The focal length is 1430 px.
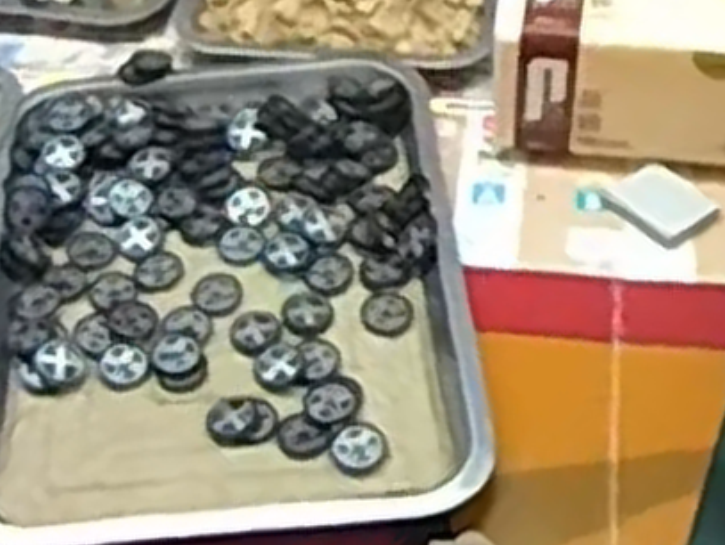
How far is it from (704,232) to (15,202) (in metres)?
0.39

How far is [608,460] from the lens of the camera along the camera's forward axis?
2.264 feet

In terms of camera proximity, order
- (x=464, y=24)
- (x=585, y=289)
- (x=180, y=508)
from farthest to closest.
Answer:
(x=464, y=24)
(x=585, y=289)
(x=180, y=508)

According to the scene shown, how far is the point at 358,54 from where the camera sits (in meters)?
0.90

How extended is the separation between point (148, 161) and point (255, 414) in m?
0.20

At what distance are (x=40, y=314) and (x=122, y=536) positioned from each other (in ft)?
0.49

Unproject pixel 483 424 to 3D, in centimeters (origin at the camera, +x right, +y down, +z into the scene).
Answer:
(5.7, 7.2, 68.2)

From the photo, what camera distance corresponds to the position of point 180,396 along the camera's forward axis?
72.7 centimetres

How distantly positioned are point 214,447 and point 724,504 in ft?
0.80

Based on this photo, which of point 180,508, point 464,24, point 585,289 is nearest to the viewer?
point 180,508

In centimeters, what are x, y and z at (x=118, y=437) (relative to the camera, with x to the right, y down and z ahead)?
(-12.2, 8.3, 71.2)

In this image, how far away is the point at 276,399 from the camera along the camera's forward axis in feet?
2.36

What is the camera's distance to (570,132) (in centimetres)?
82.8

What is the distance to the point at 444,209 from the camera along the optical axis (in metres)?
0.78

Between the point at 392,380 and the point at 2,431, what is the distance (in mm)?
198

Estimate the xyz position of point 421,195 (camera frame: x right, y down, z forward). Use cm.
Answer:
(3.2, -4.3, 79.2)

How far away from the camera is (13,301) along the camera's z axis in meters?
0.77

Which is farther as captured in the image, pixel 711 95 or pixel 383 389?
pixel 711 95

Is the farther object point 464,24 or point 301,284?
point 464,24

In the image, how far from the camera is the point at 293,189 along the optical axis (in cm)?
82.8

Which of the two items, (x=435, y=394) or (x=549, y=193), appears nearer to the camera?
(x=435, y=394)

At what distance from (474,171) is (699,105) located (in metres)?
0.13

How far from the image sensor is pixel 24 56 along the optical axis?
94.8 centimetres
